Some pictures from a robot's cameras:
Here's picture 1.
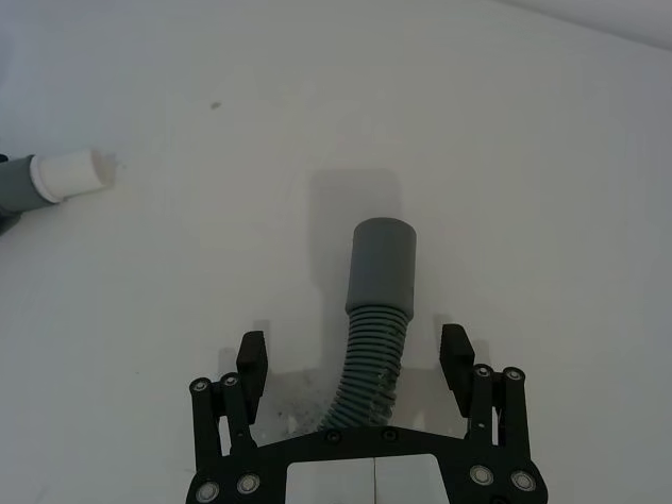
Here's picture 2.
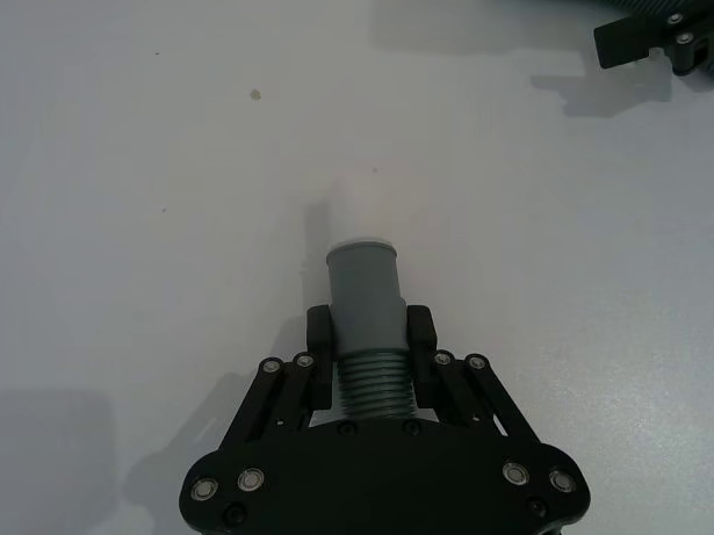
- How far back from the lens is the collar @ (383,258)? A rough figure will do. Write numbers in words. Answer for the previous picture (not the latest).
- one hundred sixty-eight millimetres
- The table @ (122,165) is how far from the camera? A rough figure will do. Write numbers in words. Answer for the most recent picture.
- one hundred ninety-seven millimetres
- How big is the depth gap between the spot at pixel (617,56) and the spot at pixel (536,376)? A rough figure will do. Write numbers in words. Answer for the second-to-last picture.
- sixty-three millimetres
